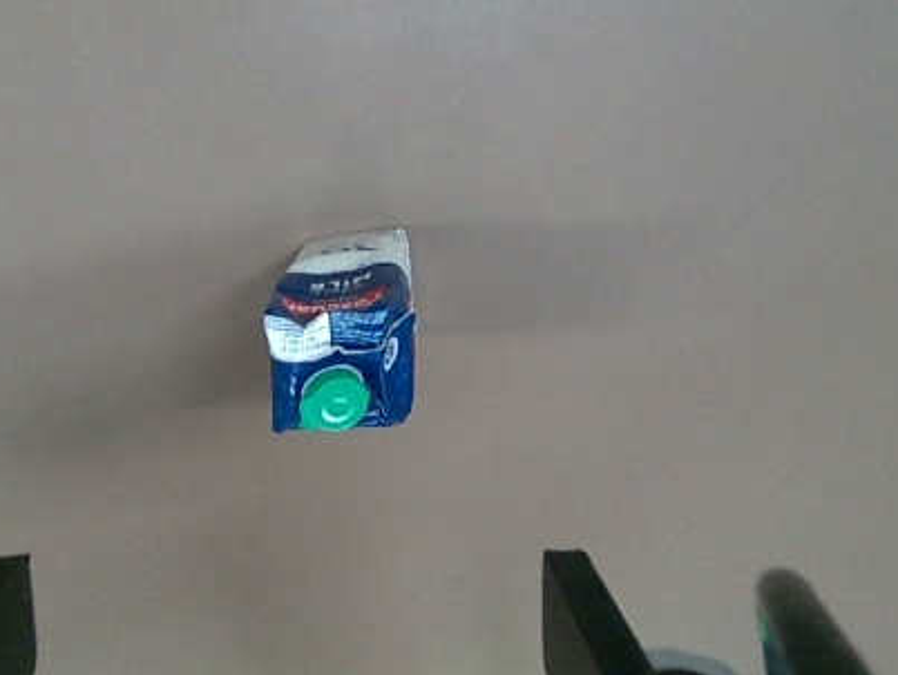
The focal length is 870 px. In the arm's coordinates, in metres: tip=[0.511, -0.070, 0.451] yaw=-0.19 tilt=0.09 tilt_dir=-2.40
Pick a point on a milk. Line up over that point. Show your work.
Milk: at (340, 334)
Going straight down, the gripper lands at: (356, 217)
Offset right in the picture ≈ -0.002 m
Offset up in the picture ≈ -0.028 m
Picture right, in the arm's axes = (cos(yaw), sin(yaw)) = (cos(-0.19), sin(-0.19)) = (0.982, -0.189)
Picture up, in the arm's axes = (-sin(yaw), cos(yaw)) = (0.189, 0.982)
Move = offset right × picture right + offset up × picture up = -0.002 × (0.982, -0.189) + (-0.028) × (0.189, 0.982) = (-0.007, -0.027) m
Goal = tip + move = (0.511, -0.070) + (-0.007, -0.027) = (0.504, -0.097) m
Length of the move = √((-0.007)² + (-0.027)²) = 0.028 m
Lined up before moving (within 0.02 m)? 0.028 ≥ 0.02, so no
